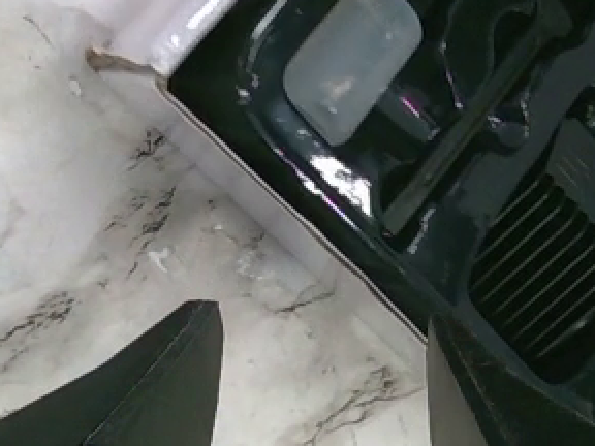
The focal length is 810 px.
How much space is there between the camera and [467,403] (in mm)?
97

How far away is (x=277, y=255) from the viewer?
0.712 ft

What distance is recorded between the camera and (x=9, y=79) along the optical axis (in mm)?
184

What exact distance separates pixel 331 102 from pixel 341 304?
0.087 m

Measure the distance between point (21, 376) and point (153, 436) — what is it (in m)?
0.102

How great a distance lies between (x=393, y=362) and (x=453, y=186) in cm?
8.6

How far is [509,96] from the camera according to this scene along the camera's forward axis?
6.65 inches

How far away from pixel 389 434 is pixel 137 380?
15.1 centimetres

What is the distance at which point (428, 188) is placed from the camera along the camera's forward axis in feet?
0.535

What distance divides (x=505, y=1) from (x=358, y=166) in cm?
4.6

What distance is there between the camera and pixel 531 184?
177 millimetres

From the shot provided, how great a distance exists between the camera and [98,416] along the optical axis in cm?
9.3

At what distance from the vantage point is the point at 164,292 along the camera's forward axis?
20.7 cm

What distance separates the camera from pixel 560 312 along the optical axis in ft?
0.608

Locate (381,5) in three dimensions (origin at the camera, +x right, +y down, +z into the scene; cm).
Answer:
(1.6, -4.1, 15.4)

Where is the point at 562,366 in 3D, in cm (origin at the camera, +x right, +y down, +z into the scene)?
(6.3, 3.4, 18.9)

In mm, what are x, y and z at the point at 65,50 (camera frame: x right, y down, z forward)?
(-52, -39, 188)

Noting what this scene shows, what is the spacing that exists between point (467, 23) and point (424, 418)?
131 mm
